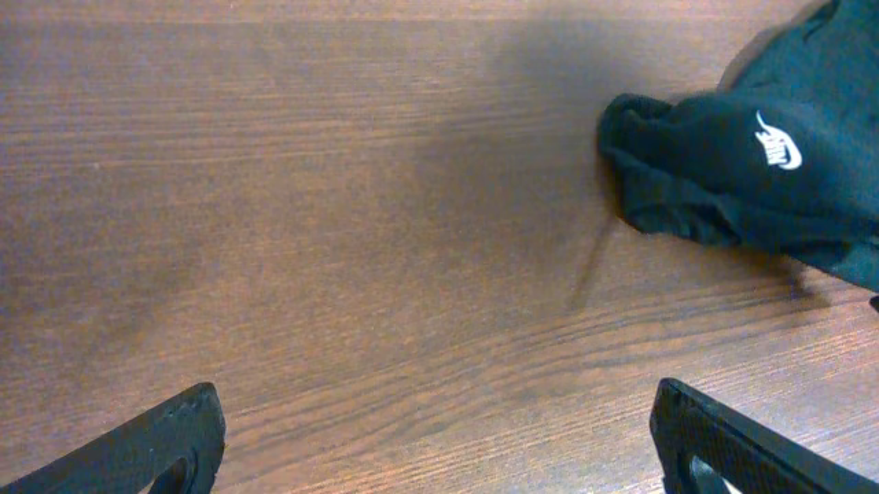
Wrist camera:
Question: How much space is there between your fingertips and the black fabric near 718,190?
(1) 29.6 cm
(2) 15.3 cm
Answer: 1

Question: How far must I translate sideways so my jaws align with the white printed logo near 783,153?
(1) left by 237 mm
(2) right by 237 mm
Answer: 2

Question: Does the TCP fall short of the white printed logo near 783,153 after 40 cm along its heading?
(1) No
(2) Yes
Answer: 1

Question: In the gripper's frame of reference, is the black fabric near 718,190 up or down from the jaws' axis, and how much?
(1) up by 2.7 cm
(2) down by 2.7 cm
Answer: 2

